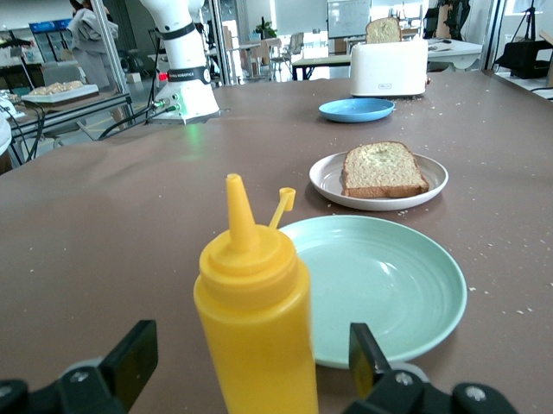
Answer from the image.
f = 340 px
Side of the mint-green plate at pixel (381,275) the gripper is on (as seen in the image): left
The side of the image the mint-green plate at pixel (381,275) must move toward to reach the yellow squeeze bottle at pixel (252,297) is the left.
Against the yellow squeeze bottle at pixel (252,297), in depth from the camera, the mint-green plate at pixel (381,275) is farther.
